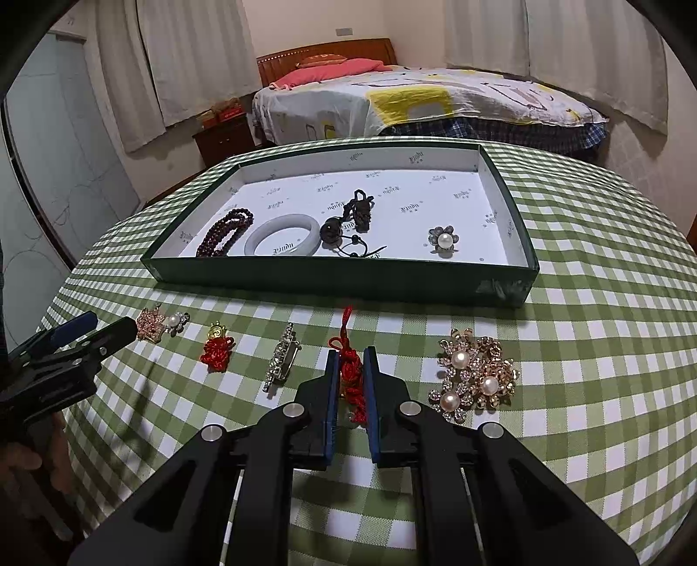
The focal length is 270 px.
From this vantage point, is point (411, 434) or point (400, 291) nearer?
point (411, 434)

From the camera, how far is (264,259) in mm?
162

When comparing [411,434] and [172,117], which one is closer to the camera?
[411,434]

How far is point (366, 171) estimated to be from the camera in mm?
306

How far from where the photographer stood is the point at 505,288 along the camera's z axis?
135 mm

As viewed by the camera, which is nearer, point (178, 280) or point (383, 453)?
point (383, 453)

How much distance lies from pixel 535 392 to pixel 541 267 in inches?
4.02

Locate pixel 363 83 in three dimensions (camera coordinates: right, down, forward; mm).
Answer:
(34, -617, 617)

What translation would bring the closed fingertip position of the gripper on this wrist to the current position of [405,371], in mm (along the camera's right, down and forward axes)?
(27, 6, 7)

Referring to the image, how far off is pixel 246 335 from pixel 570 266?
0.251 metres

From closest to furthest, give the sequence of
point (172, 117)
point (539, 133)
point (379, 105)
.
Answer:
point (379, 105) → point (539, 133) → point (172, 117)

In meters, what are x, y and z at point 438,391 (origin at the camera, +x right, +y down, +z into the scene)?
(0.044, 0.051, 0.125)

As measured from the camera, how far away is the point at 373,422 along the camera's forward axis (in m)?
0.074

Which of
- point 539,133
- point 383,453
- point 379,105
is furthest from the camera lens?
point 539,133

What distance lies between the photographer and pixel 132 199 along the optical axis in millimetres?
1717

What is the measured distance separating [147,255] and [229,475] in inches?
10.04

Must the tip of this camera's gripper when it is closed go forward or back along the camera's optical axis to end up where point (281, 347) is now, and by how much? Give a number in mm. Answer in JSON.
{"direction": "forward", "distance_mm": 22}

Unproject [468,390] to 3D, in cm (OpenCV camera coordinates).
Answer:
(5.6, 4.8, 11.4)

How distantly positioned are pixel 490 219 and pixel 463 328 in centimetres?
12.0

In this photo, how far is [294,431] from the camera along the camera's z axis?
7.0 cm

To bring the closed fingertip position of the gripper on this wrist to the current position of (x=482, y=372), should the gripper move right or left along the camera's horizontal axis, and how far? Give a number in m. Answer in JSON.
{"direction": "right", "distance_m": 0.063}

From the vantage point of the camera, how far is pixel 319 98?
63.8 cm

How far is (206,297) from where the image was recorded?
20.4 cm

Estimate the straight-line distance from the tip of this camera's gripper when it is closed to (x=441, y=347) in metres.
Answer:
0.051

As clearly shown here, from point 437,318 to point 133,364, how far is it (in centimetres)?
24.4

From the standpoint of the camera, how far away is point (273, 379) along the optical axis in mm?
142

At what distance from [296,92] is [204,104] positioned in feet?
4.894
